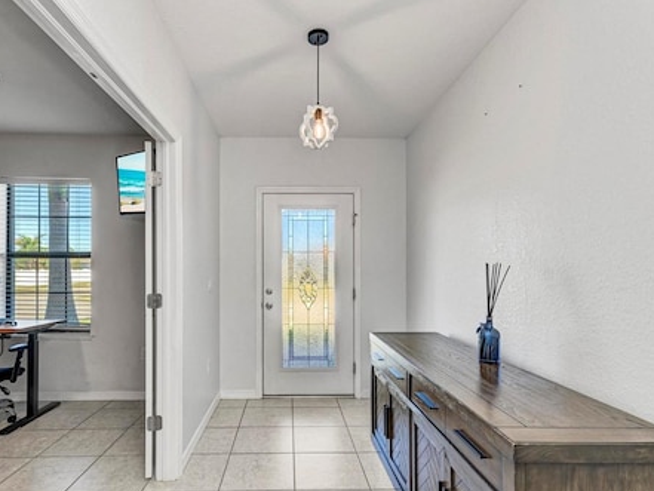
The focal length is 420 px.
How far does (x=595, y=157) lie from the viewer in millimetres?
1671

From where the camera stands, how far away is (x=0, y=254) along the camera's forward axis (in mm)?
3854

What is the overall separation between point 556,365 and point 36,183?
4.49 m

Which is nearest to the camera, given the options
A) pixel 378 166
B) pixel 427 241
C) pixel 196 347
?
pixel 196 347

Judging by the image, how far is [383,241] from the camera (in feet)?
13.9

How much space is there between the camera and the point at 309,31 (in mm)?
2357

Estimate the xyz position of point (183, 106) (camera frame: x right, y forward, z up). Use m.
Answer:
(-0.93, 2.69, 0.89)

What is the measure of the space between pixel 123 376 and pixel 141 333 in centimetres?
46

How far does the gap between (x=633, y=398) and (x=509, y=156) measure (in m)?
1.28

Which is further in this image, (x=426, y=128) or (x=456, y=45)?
(x=426, y=128)

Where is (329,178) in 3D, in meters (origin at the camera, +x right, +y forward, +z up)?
(0.01, 4.20, 0.64)

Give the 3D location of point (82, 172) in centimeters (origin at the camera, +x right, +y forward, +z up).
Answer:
(-239, 397, 70)

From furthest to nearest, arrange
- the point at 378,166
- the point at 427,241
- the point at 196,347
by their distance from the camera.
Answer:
the point at 378,166 → the point at 427,241 → the point at 196,347

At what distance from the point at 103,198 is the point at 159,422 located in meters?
2.49

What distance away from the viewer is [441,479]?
1671 mm

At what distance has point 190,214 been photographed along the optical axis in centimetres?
283

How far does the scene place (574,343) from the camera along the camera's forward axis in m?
1.73

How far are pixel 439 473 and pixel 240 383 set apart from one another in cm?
270

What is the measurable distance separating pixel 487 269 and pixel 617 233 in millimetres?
797

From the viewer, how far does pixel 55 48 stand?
2.49 metres

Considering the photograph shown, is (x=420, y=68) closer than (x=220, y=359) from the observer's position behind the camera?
Yes

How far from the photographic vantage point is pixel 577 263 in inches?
68.7

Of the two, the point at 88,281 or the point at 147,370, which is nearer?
the point at 147,370
